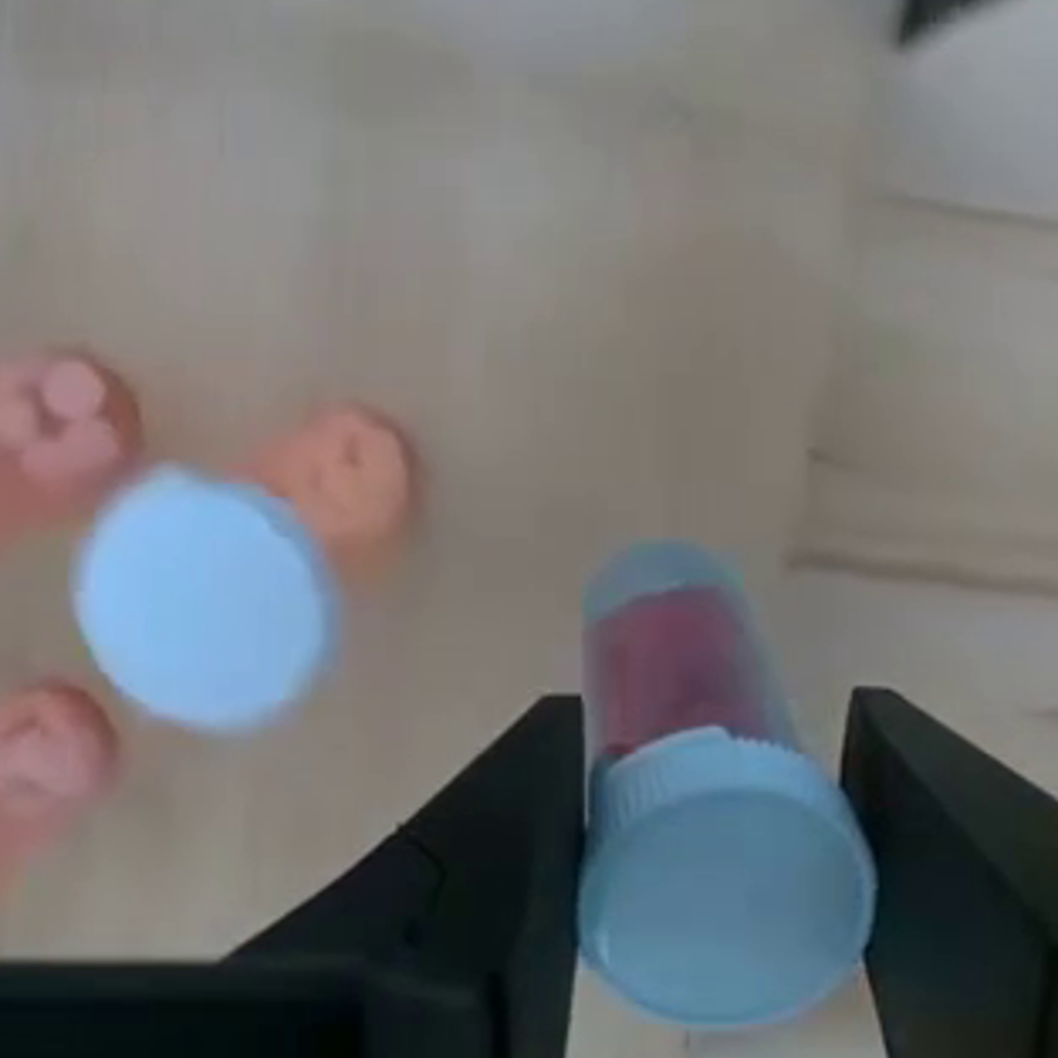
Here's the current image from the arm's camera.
A gripper closing on the white cap located at <201, 589> needs an opening of about 2.9 cm.
Of the white cap located at <201, 589> and the pink medicine bottle located at <728, 867>, the one sitting further away is the white cap.
